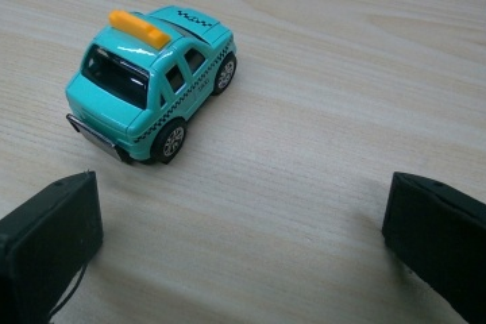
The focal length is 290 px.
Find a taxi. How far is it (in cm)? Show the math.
Pixel: (149, 81)
Edge pixels: (93, 38), (196, 110)
Span in pixels = sqrt((196 - 93)^2 + (110 - 38)^2) = 126 px
Real span ≈ 4.1 cm
Depth = focal length * real span / span in pixels = 290 * 4.1 / 126 = 9.4 cm
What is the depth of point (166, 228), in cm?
9.8
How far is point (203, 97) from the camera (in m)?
0.11
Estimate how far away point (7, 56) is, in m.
0.14
